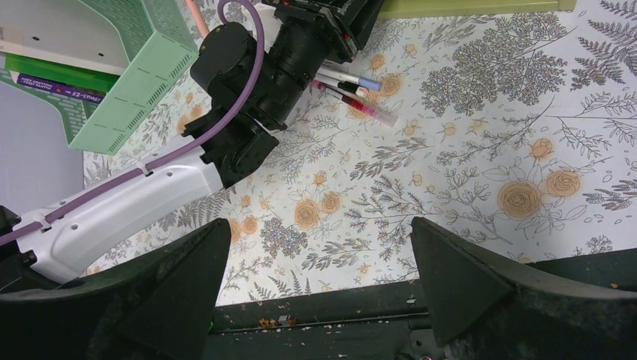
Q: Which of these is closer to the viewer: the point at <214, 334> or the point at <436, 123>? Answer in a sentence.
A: Of the two, the point at <214, 334> and the point at <436, 123>, the one nearest the camera is the point at <436, 123>.
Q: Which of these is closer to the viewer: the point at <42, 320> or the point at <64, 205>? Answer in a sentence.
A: Of the two, the point at <42, 320> and the point at <64, 205>, the one nearest the camera is the point at <42, 320>.
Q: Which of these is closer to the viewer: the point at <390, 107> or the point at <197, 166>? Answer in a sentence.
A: Of the two, the point at <390, 107> and the point at <197, 166>, the one nearest the camera is the point at <197, 166>.
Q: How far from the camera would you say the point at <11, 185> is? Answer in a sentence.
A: The point at <11, 185> lies at roughly 73.6 centimeters from the camera.
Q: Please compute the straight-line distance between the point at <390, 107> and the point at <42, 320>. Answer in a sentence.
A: A string stretched from the point at <390, 107> to the point at <42, 320> would measure 40.6 centimeters.
